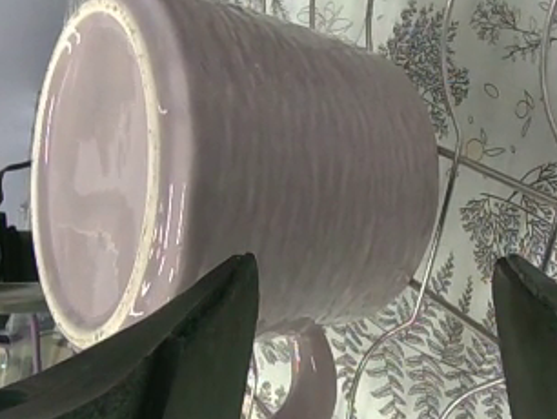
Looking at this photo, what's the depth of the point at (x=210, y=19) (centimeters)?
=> around 16.7 centimeters
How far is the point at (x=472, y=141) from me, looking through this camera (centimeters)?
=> around 25.5 centimeters
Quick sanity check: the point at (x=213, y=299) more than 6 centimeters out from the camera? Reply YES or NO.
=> YES
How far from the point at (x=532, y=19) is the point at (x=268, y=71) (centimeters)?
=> around 11.5 centimeters
